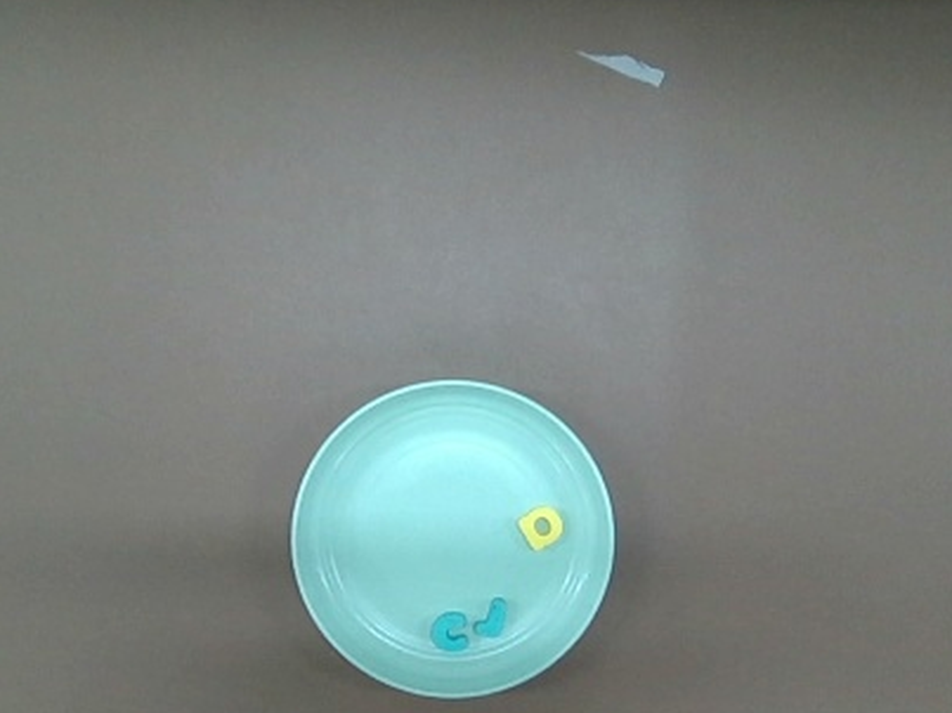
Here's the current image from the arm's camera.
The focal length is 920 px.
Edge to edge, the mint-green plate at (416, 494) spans 0.197 metres.
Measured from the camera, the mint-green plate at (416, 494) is 0.581 metres away.
